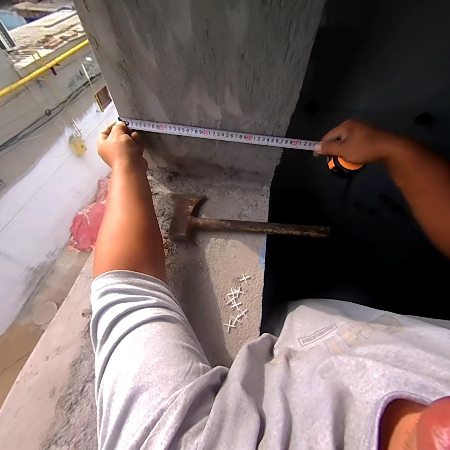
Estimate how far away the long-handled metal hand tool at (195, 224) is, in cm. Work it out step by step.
Edge pixels: (169, 228), (329, 228)
True span across the view: about 36.7 cm
Span in the image = 329 - 169 = 160 px
Focal length: about 210 px
Distance = focal length * true span / span in the image = 210 * 36.7 / 160 = 48.2 cm
